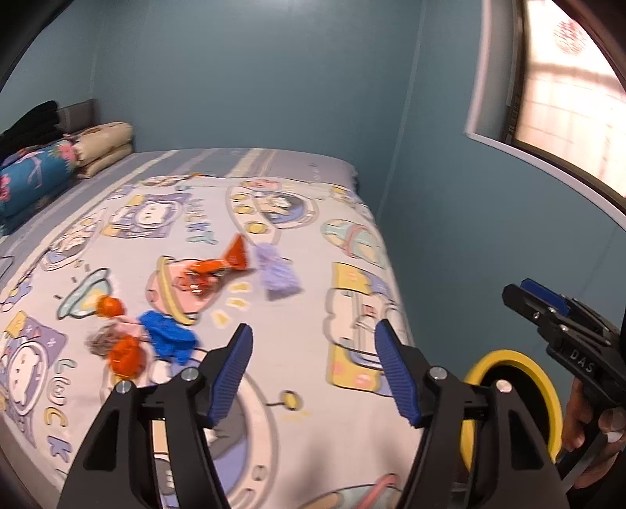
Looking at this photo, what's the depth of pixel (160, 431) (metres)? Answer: ~0.190 m
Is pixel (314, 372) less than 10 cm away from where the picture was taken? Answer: No
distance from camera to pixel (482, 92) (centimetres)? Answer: ~53.8 cm
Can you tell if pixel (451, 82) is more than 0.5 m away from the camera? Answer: Yes
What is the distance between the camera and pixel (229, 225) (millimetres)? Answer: ~559 mm
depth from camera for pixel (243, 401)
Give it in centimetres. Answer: ~25.1 cm
